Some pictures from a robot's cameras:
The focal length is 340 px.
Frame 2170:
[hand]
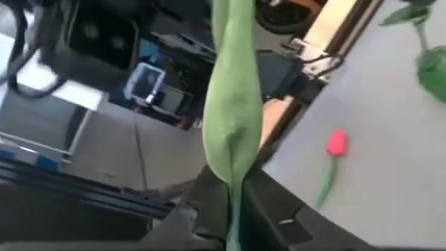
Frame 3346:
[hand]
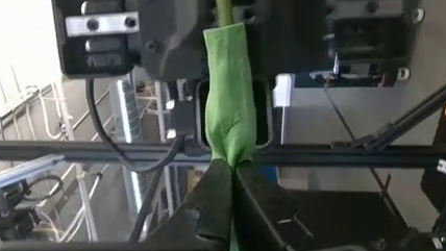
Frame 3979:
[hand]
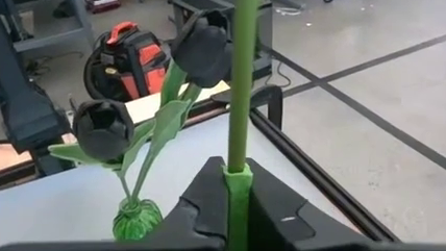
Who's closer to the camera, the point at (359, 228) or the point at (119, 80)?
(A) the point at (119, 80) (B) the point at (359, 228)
(B)
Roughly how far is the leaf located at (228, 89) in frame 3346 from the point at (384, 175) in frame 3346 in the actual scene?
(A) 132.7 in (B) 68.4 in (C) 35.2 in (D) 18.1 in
(A)
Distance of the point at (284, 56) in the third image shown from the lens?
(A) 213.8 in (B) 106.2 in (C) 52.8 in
(B)
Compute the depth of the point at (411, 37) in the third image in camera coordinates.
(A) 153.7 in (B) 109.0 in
(B)
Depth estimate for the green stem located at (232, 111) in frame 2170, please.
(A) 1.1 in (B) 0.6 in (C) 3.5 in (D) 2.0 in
(C)
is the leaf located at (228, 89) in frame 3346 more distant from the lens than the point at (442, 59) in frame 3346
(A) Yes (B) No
(B)
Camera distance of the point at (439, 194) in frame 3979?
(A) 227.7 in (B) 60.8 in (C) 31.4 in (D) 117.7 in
(B)
